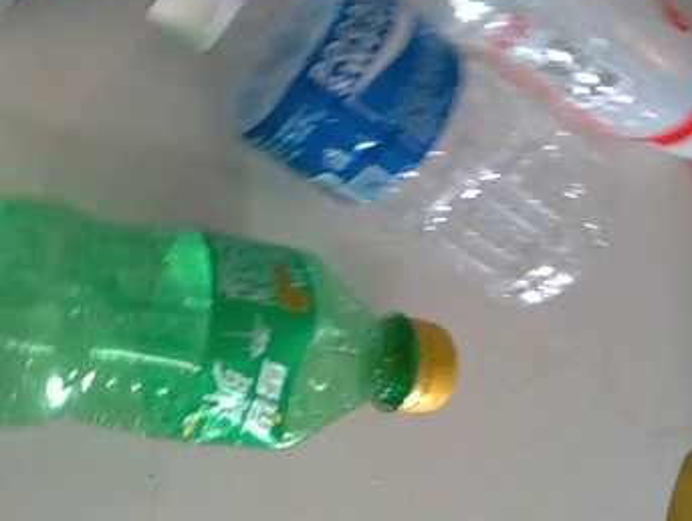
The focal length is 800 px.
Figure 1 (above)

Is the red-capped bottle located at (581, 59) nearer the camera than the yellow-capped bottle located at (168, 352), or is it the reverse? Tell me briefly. The yellow-capped bottle, by the look of it.
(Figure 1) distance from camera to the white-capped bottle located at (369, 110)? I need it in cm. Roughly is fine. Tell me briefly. Roughly 22 cm from the viewpoint.
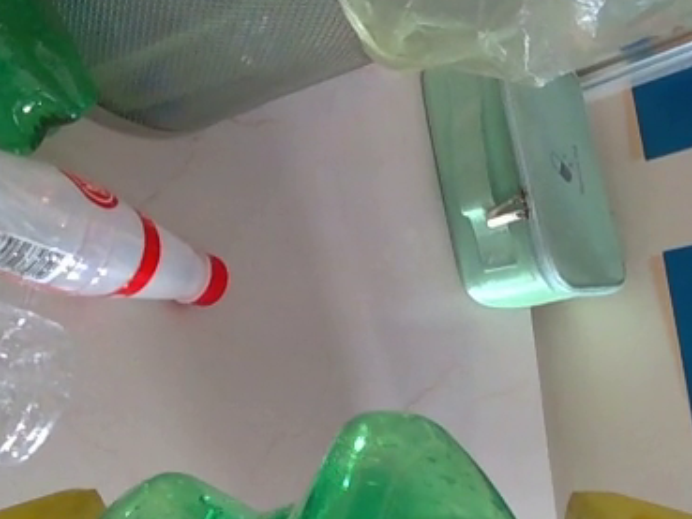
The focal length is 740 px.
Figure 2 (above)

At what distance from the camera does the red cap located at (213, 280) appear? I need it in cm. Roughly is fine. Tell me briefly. Its depth is about 40 cm.
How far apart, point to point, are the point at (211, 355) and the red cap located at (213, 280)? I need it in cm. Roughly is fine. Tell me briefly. Best guess: 5 cm.
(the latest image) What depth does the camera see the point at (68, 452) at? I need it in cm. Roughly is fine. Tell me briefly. It's about 34 cm away.
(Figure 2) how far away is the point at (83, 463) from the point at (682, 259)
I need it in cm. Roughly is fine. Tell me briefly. The distance is about 68 cm.
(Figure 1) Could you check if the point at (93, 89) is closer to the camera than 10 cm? No.
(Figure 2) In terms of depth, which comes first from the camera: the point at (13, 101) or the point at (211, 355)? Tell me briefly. The point at (13, 101), I think.
